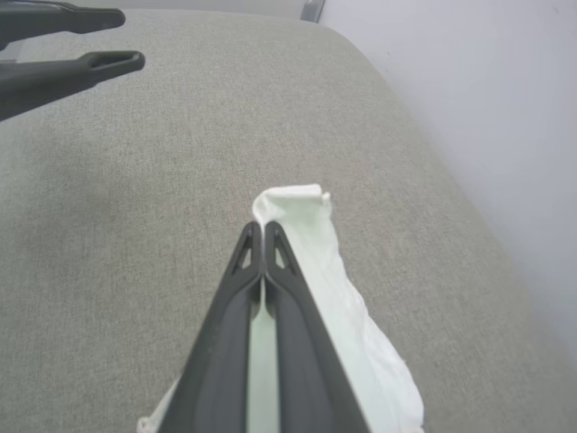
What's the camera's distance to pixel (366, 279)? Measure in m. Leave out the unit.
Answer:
0.254
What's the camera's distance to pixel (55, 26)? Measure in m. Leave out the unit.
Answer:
0.171
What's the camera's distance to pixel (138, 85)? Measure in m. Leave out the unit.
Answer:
0.312
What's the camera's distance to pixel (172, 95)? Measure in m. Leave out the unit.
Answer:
0.314
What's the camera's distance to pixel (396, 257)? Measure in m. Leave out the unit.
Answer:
0.277
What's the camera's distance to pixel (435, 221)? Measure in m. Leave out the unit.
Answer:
0.323
